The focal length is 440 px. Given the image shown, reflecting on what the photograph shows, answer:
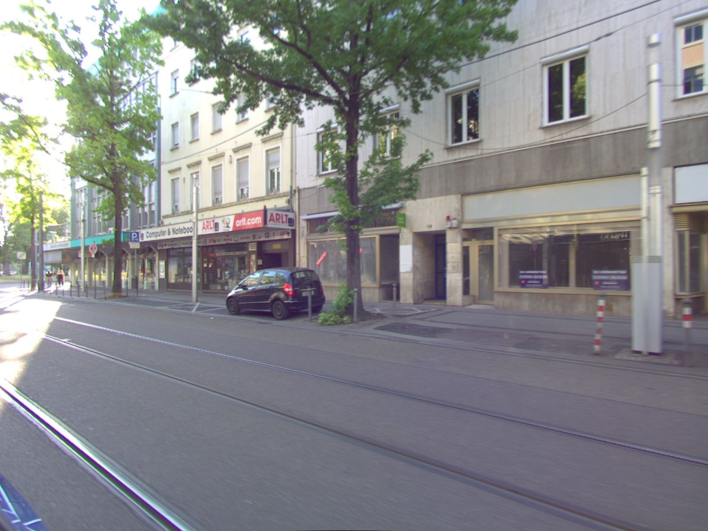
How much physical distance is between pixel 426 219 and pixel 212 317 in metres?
8.49

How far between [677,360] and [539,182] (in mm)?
7163

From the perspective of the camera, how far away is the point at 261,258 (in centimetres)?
2286

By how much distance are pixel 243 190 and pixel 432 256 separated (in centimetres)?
1173

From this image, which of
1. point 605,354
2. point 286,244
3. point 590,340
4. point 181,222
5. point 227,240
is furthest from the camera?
point 181,222

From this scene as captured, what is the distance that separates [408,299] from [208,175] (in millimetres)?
15616

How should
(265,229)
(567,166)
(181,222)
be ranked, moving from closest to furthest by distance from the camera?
1. (567,166)
2. (265,229)
3. (181,222)

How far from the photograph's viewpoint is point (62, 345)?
9.57m

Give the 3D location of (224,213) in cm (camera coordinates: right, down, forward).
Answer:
(-732, -284, 2477)

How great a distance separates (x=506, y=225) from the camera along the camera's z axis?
46.1 feet

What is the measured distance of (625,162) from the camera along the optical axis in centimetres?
1187

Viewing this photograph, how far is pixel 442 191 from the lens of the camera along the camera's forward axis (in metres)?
15.6

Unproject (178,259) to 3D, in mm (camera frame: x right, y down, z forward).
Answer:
(-11360, -366, 28291)

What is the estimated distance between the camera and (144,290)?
3269cm

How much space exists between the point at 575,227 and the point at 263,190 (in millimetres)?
14826

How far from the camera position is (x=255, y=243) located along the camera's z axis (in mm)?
22575

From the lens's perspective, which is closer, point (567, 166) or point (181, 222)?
point (567, 166)

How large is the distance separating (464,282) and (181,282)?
19806 mm

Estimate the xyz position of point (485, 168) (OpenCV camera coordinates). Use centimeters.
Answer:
(427, -306, 1443)

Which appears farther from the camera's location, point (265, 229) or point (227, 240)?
point (227, 240)

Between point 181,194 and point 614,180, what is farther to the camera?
point 181,194

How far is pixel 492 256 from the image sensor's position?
17.0 metres

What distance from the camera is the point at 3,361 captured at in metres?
7.59
